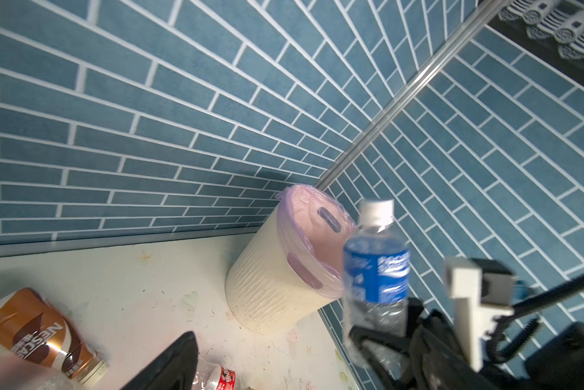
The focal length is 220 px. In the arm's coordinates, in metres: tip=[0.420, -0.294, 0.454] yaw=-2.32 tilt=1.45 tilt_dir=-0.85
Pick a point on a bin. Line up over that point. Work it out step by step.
Bin: pixel (270, 287)
Going straight down, the gripper lands: below the picture
Error right in the picture ≈ 0.137 m
Error up in the picture ≈ 0.249 m
Picture right, in the arm's axes = (cos(yaw), sin(yaw)) = (cos(-2.32), sin(-2.32)) = (-0.681, -0.732)
Picture up, in the arm's axes = (-sin(yaw), cos(yaw)) = (0.732, -0.681)
Move = error right · picture right + error up · picture up = 0.137 · (-0.681, -0.732) + 0.249 · (0.732, -0.681) = (0.089, -0.270) m
Goal = tip + move = (0.420, -0.294) + (0.089, -0.270) = (0.509, -0.564) m
Distance to move = √(0.089² + (-0.270)²) = 0.284 m
Lined up before the move (within 0.02 m)? 0.284 ≥ 0.02, so no
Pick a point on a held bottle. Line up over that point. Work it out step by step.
Held bottle: pixel (376, 270)
Going straight down, the gripper lands: below the picture
Error right in the picture ≈ 0.098 m
Error up in the picture ≈ 0.091 m
Picture right, in the arm's axes = (cos(yaw), sin(yaw)) = (cos(-2.32), sin(-2.32)) = (-0.681, -0.732)
Picture up, in the arm's axes = (-sin(yaw), cos(yaw)) = (0.732, -0.681)
Move = error right · picture right + error up · picture up = 0.098 · (-0.681, -0.732) + 0.091 · (0.732, -0.681) = (0.000, -0.134) m
Goal = tip + move = (0.420, -0.294) + (0.000, -0.134) = (0.420, -0.428) m
Distance to move = √(0.000² + (-0.134)²) = 0.134 m
Lined up before the move (within 0.02 m)? 0.134 ≥ 0.02, so no
